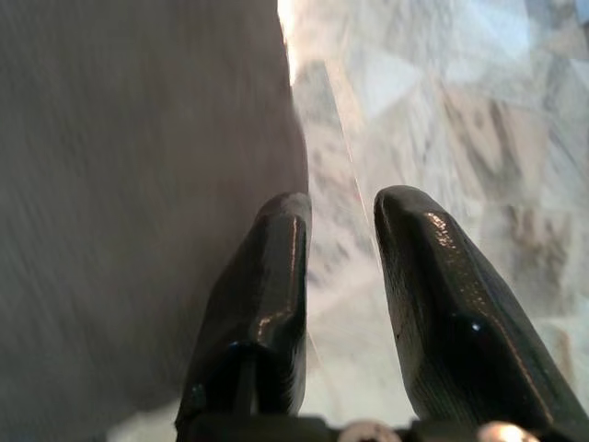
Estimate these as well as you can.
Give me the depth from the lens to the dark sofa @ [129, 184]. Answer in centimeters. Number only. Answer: 13.9
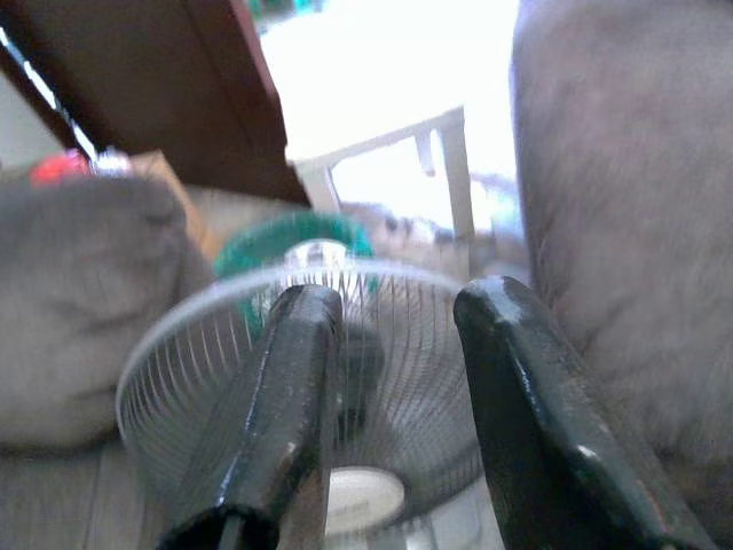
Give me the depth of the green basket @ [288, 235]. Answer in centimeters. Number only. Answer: 88.4
